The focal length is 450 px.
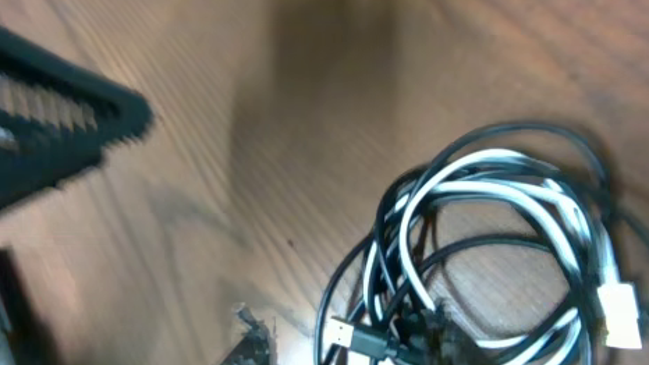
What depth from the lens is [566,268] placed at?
190 millimetres

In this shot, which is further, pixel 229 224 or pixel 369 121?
pixel 229 224

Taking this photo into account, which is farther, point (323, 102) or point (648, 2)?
point (323, 102)

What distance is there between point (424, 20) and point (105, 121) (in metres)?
0.181

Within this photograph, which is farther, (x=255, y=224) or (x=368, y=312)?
(x=255, y=224)

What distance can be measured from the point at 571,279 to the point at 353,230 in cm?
11.4

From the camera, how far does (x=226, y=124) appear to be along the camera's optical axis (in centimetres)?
32.8

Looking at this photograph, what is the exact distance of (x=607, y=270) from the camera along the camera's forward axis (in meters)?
0.185

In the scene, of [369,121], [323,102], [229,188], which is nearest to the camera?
[369,121]

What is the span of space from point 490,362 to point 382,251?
0.534 feet

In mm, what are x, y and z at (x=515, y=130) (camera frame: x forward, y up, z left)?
(224, 26, -96)

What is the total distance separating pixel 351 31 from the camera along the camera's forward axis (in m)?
0.289

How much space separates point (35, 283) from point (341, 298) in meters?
0.312

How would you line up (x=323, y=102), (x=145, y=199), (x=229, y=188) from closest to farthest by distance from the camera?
(x=323, y=102) < (x=229, y=188) < (x=145, y=199)

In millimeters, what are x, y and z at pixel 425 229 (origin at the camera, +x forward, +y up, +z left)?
(236, -25, -53)

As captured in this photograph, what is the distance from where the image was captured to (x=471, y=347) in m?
0.075

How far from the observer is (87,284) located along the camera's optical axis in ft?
1.212

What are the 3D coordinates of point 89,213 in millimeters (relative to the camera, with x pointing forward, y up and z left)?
(388, -27, 199)

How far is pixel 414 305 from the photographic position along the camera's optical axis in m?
0.221

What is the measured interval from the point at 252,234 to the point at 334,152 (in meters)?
0.076

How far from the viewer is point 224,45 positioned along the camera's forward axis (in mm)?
347

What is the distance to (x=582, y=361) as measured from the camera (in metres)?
0.184

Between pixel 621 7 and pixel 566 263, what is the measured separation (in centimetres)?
12.6
